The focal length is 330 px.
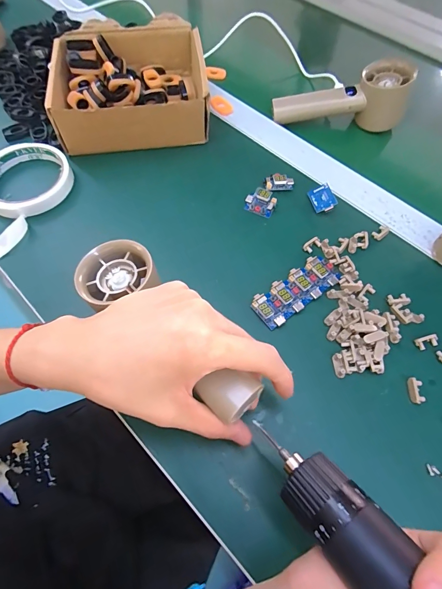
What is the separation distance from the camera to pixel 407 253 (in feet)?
1.050

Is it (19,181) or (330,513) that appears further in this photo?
(19,181)

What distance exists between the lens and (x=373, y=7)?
1.906 feet

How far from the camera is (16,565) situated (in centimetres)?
27.5

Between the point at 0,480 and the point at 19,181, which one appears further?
the point at 19,181

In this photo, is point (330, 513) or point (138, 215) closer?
point (330, 513)

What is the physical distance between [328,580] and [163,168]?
36.9 cm

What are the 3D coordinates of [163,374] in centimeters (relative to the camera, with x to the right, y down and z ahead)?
(-3.2, 4.5, 18.3)

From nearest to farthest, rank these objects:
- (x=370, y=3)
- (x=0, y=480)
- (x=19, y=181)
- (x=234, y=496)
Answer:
(x=234, y=496)
(x=0, y=480)
(x=19, y=181)
(x=370, y=3)

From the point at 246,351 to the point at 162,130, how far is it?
0.937 ft

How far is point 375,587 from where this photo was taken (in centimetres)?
13.8

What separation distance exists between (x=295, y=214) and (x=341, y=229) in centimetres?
4.9

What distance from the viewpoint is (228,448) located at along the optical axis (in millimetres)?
245

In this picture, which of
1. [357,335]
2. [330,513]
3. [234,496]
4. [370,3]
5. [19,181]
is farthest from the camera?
[370,3]

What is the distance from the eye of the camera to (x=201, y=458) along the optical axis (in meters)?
0.243

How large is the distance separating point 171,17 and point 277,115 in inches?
6.60

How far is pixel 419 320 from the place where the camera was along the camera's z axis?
0.930 feet

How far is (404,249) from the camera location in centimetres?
32.2

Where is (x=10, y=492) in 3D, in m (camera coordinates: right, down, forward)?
(-0.200, 0.188, 0.313)

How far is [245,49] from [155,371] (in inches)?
19.55

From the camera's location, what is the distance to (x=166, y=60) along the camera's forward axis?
42.6cm

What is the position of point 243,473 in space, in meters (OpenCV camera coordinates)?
(0.016, 0.128, 0.236)

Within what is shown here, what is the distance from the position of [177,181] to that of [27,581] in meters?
0.390
